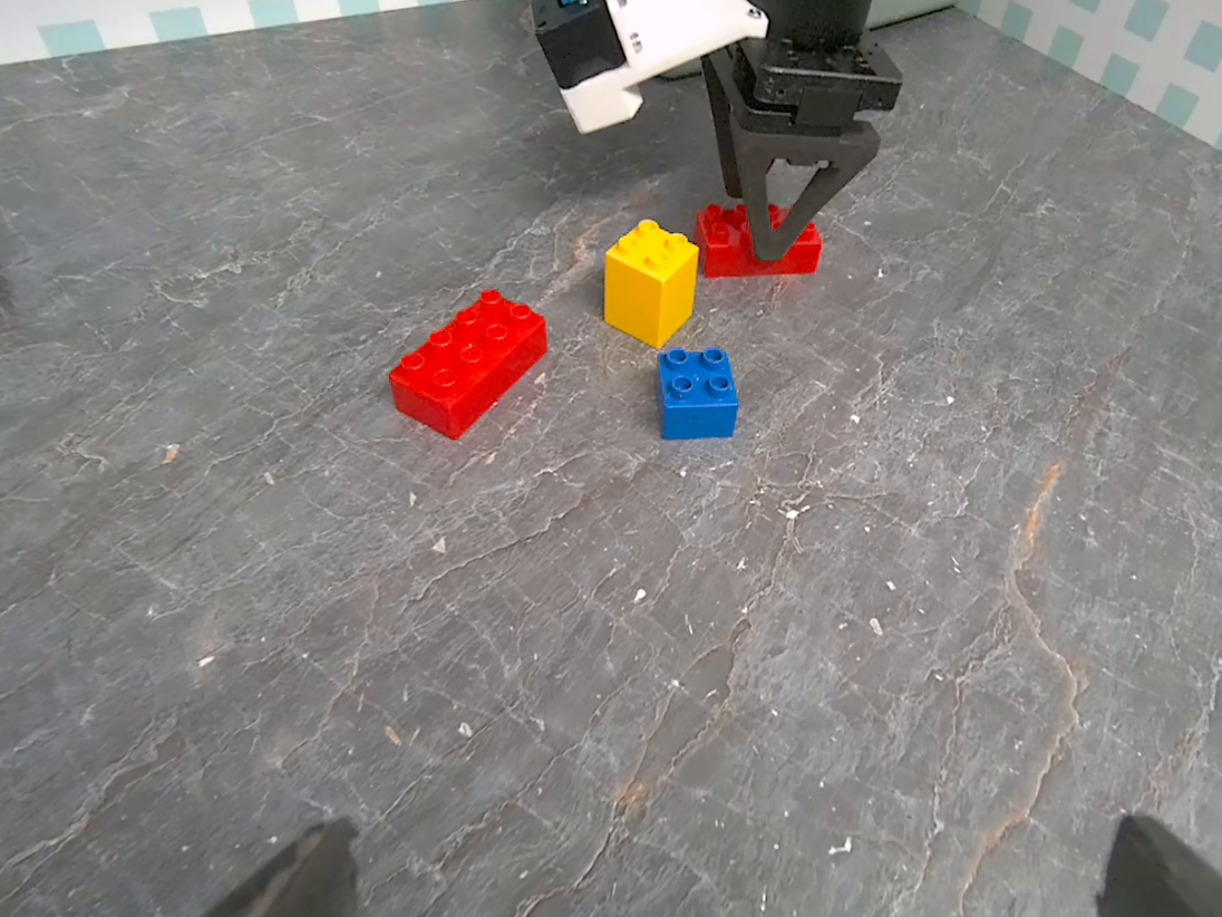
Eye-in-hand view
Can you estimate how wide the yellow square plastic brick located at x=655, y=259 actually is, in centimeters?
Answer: 4
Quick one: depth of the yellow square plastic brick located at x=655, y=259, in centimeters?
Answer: 33
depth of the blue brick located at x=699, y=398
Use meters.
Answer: 0.32
